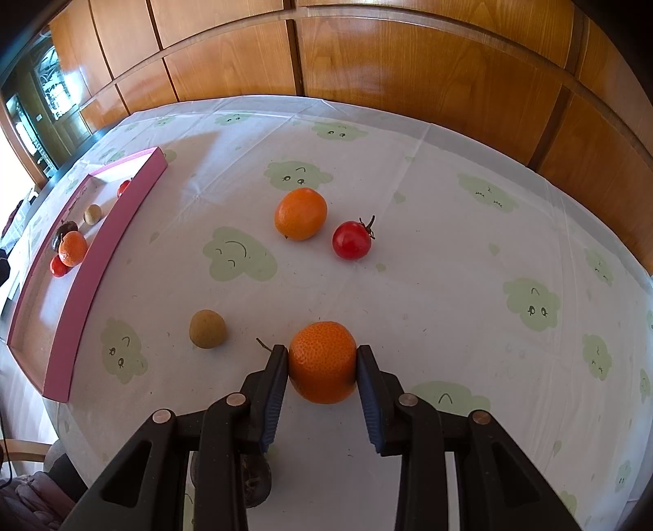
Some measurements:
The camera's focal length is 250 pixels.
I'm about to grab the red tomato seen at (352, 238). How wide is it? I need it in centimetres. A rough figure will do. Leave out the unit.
3
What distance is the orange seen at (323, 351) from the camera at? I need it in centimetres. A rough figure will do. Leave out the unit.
11
